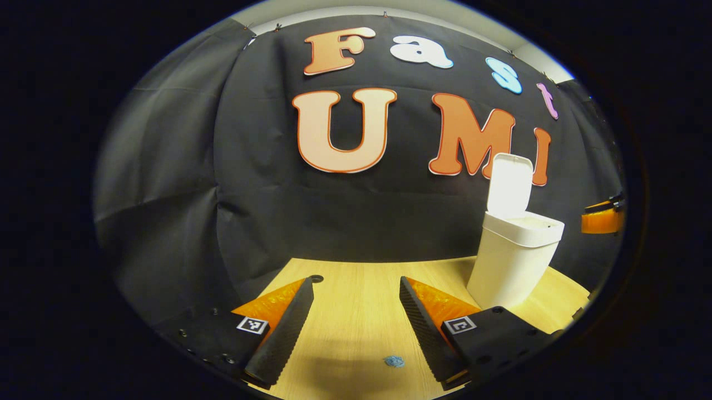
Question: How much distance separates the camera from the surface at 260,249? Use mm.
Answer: 645 mm

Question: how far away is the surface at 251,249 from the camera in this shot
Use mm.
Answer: 612 mm

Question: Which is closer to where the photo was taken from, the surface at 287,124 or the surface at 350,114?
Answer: the surface at 350,114

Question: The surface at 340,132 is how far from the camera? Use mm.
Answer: 563 mm

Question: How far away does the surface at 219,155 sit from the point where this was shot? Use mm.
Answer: 473 mm

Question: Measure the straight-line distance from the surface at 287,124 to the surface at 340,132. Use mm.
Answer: 245 mm

